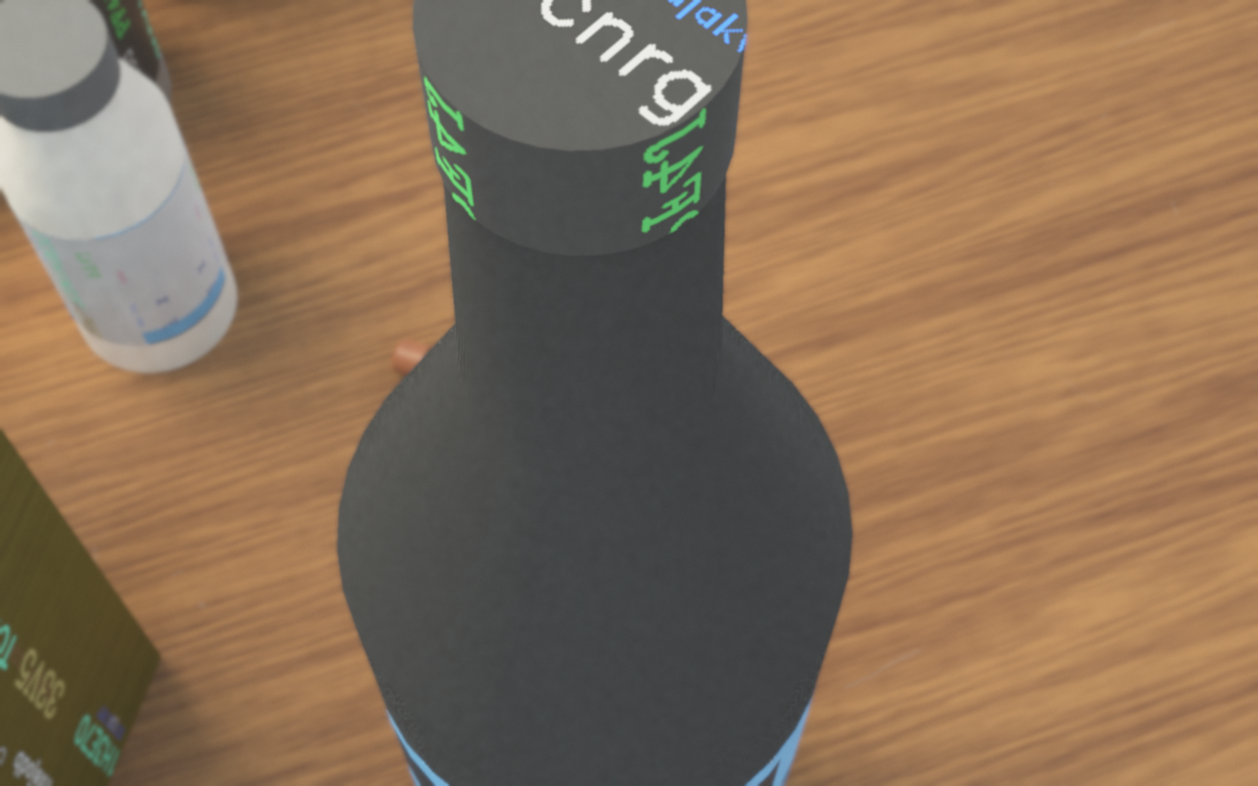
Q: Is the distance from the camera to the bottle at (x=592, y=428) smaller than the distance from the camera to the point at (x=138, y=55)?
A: Yes.
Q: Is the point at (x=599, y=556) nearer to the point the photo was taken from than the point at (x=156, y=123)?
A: Yes.
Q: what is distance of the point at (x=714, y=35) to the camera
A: 0.156 m.
